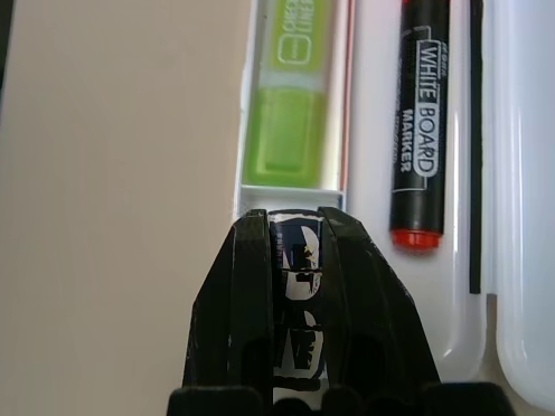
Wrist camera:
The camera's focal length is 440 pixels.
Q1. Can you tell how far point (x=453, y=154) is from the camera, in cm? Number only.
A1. 15.7

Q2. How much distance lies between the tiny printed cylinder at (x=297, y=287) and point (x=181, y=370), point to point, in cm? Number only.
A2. 6.8

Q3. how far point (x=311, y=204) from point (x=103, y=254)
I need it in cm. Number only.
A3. 7.9

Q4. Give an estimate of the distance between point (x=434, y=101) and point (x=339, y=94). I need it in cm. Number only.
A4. 3.4

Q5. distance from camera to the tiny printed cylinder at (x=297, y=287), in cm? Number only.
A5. 11.3

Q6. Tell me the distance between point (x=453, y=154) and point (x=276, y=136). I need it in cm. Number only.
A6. 6.3

